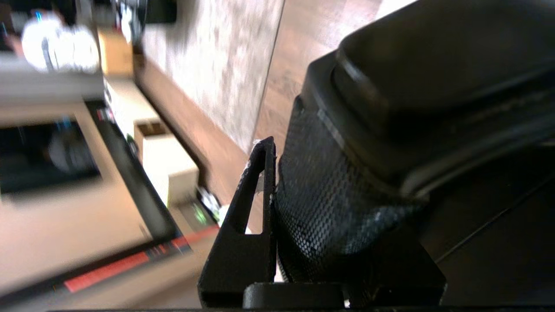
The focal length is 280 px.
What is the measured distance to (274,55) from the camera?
1799 millimetres

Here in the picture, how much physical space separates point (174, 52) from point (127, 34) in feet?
1.655

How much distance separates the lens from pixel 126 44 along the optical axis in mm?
3222

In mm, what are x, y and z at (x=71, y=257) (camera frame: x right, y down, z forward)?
(-1641, 782, 2221)

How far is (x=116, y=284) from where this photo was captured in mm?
2158

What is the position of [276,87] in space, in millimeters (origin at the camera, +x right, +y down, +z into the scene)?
(-6, -469, 1837)

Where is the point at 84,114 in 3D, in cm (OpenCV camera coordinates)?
(-245.4, -56.9, 354.9)

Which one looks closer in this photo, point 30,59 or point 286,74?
point 286,74

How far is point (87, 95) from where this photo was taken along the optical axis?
3.824m

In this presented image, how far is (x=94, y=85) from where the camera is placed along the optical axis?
3812 millimetres

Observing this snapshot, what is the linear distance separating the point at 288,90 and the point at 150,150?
67.21 inches

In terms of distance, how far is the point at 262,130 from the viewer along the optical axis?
6.598 feet

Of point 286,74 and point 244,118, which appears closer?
point 286,74

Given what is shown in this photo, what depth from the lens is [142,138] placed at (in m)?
2.871

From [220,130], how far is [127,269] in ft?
4.488

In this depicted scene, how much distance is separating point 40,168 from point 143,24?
5.918 ft

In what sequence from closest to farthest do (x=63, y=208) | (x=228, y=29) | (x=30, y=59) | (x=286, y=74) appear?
(x=286, y=74)
(x=228, y=29)
(x=63, y=208)
(x=30, y=59)

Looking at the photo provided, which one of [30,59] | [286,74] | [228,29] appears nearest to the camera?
[286,74]

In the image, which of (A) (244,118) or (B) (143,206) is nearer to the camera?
(A) (244,118)

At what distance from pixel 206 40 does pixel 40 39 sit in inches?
74.23

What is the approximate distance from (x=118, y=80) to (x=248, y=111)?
8.012 ft

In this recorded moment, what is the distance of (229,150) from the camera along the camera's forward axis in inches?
95.40

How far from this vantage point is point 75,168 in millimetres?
2872
